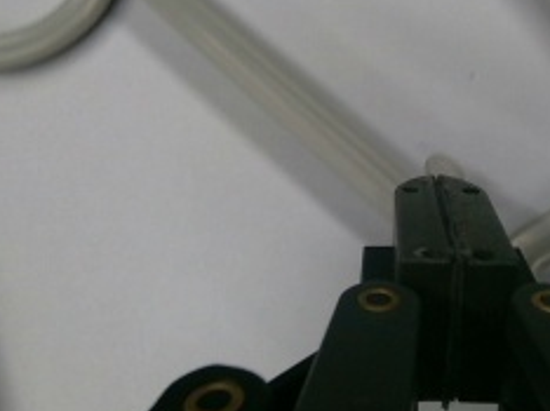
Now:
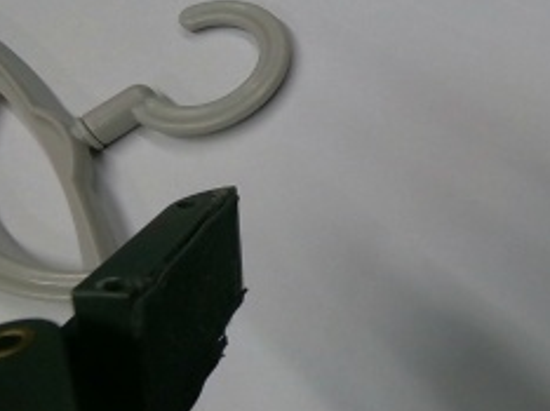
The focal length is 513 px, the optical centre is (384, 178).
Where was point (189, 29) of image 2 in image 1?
out of view
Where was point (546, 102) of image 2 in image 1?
[411, 4]
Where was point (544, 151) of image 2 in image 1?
[407, 59]
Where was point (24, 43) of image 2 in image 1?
out of view
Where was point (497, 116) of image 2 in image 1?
[357, 23]
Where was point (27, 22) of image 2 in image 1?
out of view
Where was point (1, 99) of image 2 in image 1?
out of view
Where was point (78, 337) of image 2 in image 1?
on the gripper
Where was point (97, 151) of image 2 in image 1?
out of view
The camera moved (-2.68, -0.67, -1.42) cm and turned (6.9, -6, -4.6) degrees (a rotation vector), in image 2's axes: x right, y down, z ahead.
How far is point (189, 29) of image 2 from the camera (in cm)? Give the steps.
Match in image 1: out of view, so can't triangulate
Depth by eye ≈ 20.6 cm
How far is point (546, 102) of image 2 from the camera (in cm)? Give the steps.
Match in image 1: (411, 4)
Lens distortion: small
Without the rotation = (411, 4) rotated by (-6.9, 6, 4.6) degrees = (475, 74)
Parallax in x = 475 − 546 = -71 px
Pixels from centre = 475 − 384 = 91 px
Depth = (focal length × move right − pixels from centre × move ahead) / parallax = (513 × (-2.68) − 91 × (-1.42)) / (-71) = (-1374.84 − (-129.22)) / (-71) = -1245.62 / (-71) = 17.5 cm
